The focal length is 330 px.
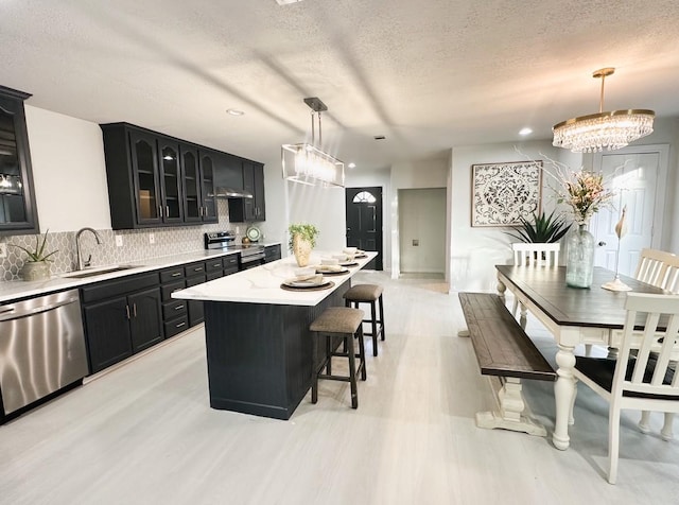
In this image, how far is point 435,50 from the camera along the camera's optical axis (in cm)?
207

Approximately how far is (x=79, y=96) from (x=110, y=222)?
1.38 m

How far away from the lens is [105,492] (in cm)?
165

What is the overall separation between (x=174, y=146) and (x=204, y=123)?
2.67ft

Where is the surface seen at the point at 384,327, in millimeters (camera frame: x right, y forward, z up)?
(524, 3846, -869)

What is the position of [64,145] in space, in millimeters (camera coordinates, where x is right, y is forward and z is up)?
(-2616, 3145, 1013)

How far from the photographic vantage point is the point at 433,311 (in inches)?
178

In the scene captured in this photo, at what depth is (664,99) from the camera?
318 centimetres

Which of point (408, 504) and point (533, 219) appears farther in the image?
point (533, 219)

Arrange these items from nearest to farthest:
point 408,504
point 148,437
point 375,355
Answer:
1. point 408,504
2. point 148,437
3. point 375,355

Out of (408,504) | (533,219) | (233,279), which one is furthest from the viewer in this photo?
(533,219)

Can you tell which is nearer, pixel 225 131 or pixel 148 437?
pixel 148 437

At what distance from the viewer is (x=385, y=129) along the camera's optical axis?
3.96m

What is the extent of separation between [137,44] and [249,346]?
194cm

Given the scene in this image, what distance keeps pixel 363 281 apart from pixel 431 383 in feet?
12.9

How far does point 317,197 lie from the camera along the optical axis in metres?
7.52

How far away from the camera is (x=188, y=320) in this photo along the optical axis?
3.89m

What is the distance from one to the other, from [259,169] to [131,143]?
2.86m

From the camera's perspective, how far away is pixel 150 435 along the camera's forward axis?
6.84 ft

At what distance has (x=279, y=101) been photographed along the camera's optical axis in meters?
2.90

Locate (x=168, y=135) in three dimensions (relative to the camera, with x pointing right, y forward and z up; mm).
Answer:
(-2040, 3941, 1396)

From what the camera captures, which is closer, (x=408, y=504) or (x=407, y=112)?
(x=408, y=504)

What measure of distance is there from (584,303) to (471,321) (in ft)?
2.66
